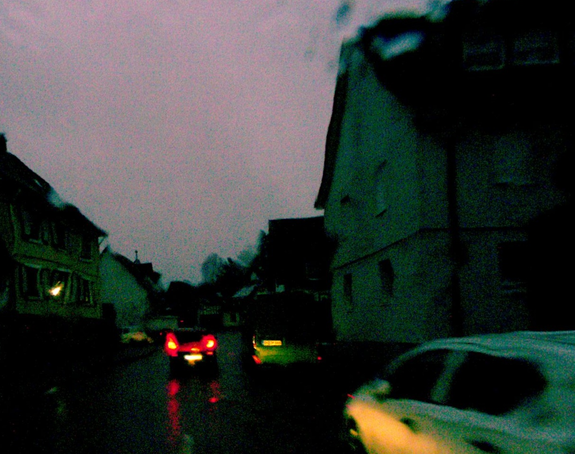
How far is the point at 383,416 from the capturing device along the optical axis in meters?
3.95

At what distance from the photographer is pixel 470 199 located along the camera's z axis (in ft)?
40.8

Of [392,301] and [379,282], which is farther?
[379,282]

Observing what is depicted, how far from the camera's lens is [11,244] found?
1839 centimetres

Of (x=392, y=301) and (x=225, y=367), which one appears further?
(x=225, y=367)

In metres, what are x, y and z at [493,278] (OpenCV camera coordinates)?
(4.67, 1.31, 12.15)

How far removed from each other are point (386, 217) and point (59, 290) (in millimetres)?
17427

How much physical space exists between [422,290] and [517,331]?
8.78 meters

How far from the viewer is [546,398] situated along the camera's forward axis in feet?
8.26

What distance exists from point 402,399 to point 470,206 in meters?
9.34

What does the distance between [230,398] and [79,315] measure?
1895 centimetres

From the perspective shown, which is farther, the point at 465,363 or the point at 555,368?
the point at 465,363

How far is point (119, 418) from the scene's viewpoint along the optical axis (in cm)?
673

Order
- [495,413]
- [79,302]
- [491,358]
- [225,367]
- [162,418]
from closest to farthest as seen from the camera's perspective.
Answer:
[495,413] < [491,358] < [162,418] < [225,367] < [79,302]

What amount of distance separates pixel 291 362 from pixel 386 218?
15.7ft

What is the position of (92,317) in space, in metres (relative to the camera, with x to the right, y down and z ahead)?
(-11.95, 5.29, 26.30)

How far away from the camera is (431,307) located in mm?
11765

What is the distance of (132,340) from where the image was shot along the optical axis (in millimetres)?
31356

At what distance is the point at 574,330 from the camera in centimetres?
321

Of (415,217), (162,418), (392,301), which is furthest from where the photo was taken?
(392,301)

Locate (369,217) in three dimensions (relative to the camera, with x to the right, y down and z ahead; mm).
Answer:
(2354, -184, 15375)

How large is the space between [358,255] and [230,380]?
20.9ft

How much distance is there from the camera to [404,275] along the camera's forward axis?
12.9 m
